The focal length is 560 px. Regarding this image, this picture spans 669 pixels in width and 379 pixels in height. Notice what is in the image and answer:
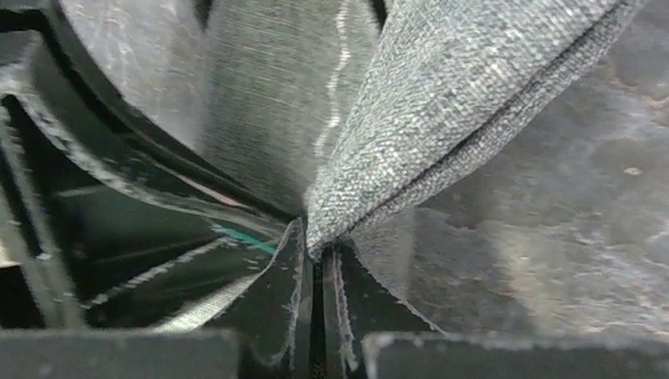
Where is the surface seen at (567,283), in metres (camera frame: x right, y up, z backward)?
(0.077, -0.031, -0.186)

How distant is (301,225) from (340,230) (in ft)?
0.049

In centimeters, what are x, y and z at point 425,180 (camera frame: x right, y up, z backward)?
(2.1, 0.2, -13.1)

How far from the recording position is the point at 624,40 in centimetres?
16.0

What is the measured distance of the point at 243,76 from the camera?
0.203 metres

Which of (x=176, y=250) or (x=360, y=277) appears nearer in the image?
(x=360, y=277)

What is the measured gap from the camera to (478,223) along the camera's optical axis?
192mm

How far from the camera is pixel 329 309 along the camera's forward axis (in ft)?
0.299

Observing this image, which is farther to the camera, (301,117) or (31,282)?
(301,117)

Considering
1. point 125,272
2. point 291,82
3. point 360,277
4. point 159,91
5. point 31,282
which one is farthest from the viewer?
point 159,91

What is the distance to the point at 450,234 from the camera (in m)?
0.197

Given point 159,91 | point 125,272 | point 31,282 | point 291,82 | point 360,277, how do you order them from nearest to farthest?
point 360,277 → point 31,282 → point 125,272 → point 291,82 → point 159,91

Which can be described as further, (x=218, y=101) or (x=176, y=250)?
(x=218, y=101)

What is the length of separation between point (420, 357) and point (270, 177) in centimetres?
17.8

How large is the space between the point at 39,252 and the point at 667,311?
183 millimetres

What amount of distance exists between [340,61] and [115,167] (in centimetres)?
8.2

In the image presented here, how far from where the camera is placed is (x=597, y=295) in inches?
7.23

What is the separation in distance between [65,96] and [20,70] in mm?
18

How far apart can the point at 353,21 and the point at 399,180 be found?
78 millimetres

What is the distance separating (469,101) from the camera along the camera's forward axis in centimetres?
12.2

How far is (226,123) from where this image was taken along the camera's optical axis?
212 millimetres

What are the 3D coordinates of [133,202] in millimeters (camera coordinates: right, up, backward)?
(-57, -4, -157)

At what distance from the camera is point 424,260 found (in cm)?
20.4
